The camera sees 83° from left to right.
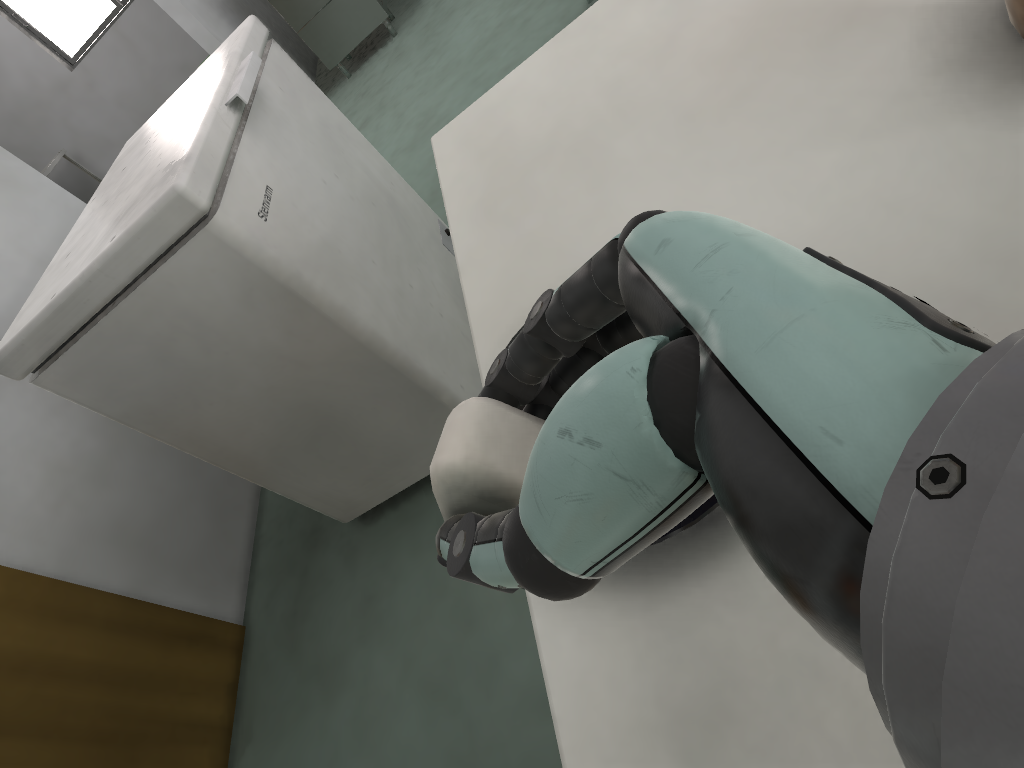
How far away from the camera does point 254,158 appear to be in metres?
1.05

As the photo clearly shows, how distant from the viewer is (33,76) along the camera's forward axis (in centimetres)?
479.2

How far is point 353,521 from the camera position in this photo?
156.5 cm

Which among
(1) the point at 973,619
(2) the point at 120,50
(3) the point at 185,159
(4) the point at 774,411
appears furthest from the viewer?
(2) the point at 120,50

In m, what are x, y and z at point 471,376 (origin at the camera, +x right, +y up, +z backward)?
(-0.098, 0.018, -1.399)

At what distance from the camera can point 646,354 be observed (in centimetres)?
9.2

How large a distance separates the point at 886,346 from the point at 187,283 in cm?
104.9

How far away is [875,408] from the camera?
0.06m

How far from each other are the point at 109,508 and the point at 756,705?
169.4 cm

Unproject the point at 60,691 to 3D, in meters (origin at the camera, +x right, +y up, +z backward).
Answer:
(-0.920, -0.627, -1.179)

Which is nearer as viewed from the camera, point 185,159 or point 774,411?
point 774,411

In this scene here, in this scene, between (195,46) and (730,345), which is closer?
(730,345)

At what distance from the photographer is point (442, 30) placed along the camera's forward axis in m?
3.32

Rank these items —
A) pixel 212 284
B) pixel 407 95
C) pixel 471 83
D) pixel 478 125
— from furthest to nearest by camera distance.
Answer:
pixel 407 95
pixel 471 83
pixel 212 284
pixel 478 125

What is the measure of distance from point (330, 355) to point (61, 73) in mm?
5639

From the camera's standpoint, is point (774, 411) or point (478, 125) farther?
point (478, 125)

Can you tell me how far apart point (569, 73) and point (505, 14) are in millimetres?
2811

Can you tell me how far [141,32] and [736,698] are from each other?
6230 mm

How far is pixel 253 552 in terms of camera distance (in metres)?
1.76

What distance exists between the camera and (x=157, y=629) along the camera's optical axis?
140.0 cm

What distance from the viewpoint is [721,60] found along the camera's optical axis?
40.9cm

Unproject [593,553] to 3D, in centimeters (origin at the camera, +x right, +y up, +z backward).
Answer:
(1.5, -3.0, -10.3)

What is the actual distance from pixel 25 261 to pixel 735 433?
2.12 metres
